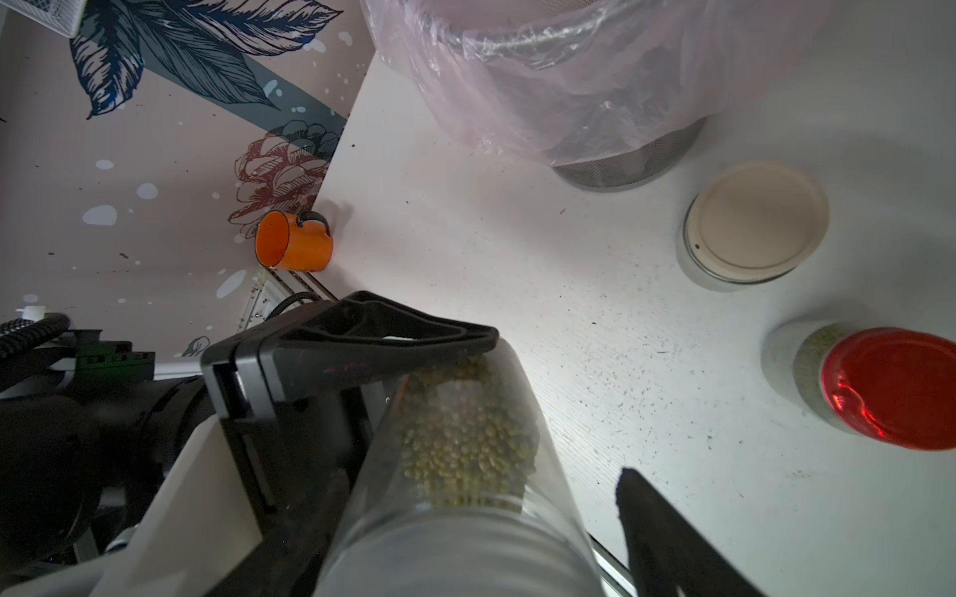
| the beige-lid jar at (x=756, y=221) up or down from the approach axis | up |
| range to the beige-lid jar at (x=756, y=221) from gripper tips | 26.4 cm |
